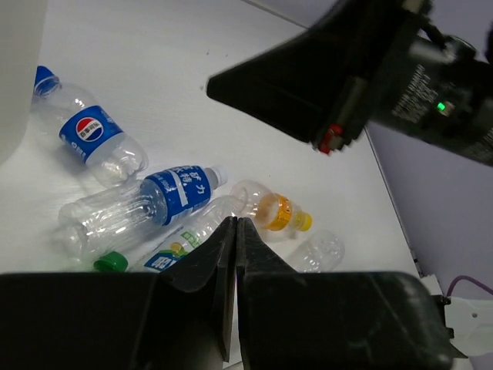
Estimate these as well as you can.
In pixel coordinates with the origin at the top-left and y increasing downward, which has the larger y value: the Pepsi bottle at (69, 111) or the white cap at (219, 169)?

the white cap

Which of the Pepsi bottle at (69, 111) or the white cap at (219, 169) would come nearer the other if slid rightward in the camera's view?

the Pepsi bottle

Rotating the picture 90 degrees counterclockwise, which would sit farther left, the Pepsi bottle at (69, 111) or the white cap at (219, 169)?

the Pepsi bottle

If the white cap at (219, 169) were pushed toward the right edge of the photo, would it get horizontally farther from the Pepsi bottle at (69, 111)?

yes

